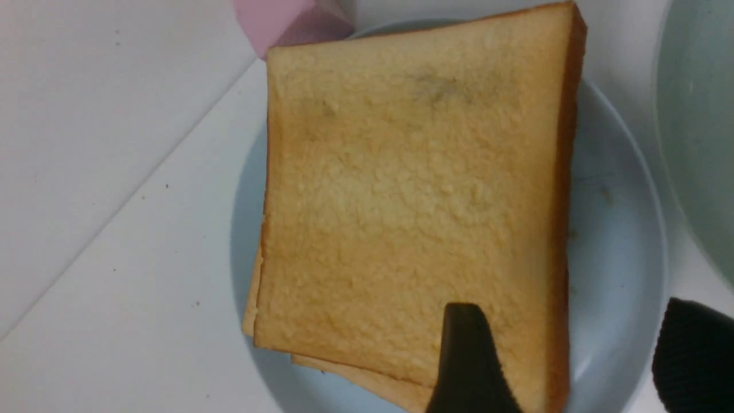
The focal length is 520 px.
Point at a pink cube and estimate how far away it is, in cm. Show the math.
Position in the image: (287, 20)
Edge pixels: (242, 30), (354, 30)
Apparent span = 354 - 242 = 112 px
Real span ≈ 5.2 cm
Distance from the camera = focal length * real span / apparent span = 520 * 5.2 / 112 = 24.1 cm
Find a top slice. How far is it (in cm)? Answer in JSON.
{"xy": [413, 190], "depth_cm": 19.0}
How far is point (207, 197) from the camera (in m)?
0.296
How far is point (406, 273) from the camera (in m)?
0.190
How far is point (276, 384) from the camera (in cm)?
24.0
